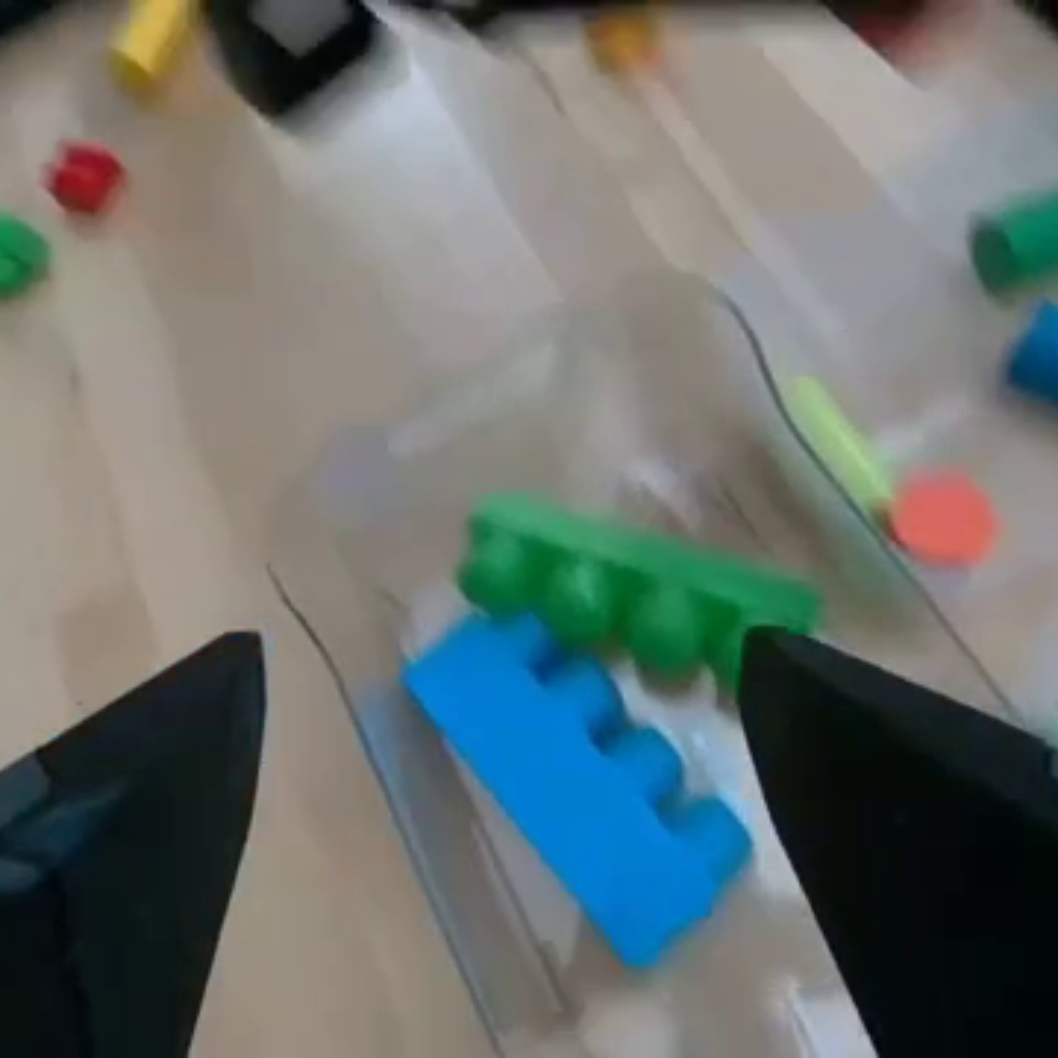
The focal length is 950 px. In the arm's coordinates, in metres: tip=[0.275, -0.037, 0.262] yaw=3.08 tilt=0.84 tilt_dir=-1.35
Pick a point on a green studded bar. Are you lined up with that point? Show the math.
Green studded bar: at (639, 583)
Going straight down, the gripper lands at: (663, 876)
Error right in the picture ≈ 0.003 m
Error up in the picture ≈ 0.096 m
Picture right, in the arm's axes = (cos(yaw), sin(yaw)) = (cos(3.08), sin(3.08)) = (-0.998, 0.062)
Picture up, in the arm's axes = (-sin(yaw), cos(yaw)) = (-0.062, -0.998)
Move = error right × picture right + error up × picture up = 0.003 × (-0.998, 0.062) + 0.096 × (-0.062, -0.998) = (-0.009, -0.096) m
Target = tip + move = (0.275, -0.037) + (-0.009, -0.096) = (0.266, -0.133) m
Distance to move = √((-0.009)² + (-0.096)²) = 0.096 m
Lined up (within 0.02 m)? 0.096 ≥ 0.02, so no
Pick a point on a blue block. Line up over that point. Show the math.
Blue block: at (583, 753)
Going straight down, the gripper lands at: (663, 876)
Error right in the picture ≈ -0.023 m
Error up in the picture ≈ 0.041 m
Picture right, in the arm's axes = (cos(yaw), sin(yaw)) = (cos(3.08), sin(3.08)) = (-0.998, 0.062)
Picture up, in the arm's axes = (-sin(yaw), cos(yaw)) = (-0.062, -0.998)
Move = error right × picture right + error up × picture up = -0.023 × (-0.998, 0.062) + 0.041 × (-0.062, -0.998) = (0.020, -0.042) m
Target = tip + move = (0.275, -0.037) + (0.020, -0.042) = (0.295, -0.079) m
Distance to move = √(0.020² + (-0.042)²) = 0.047 m
Lined up before the move (within 0.02 m)? 0.047 ≥ 0.02, so no
